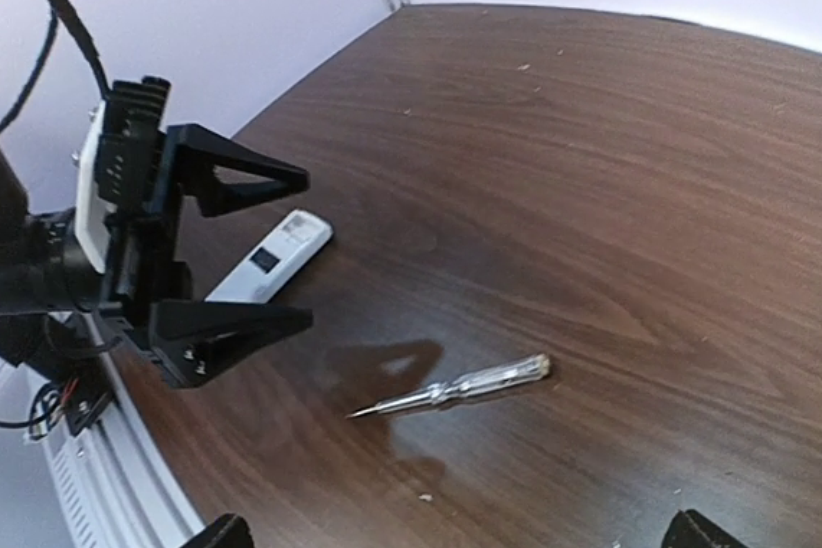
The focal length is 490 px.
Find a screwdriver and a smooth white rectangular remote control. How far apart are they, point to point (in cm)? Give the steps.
Screwdriver: pixel (529, 370), depth ≈ 28.7 cm
Smooth white rectangular remote control: pixel (264, 271), depth ≈ 39.2 cm
Offset in the image plane ≈ 21.4 cm
Depth offset = 39.2 − 28.7 = 10.5 cm
Distance = √(offset in the image plane² + depth offset²) = √(21.4² + 10.5²) = 23.8 cm
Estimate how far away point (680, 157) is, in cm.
35.7
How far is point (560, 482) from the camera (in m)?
0.24
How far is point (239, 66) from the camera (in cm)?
64.2
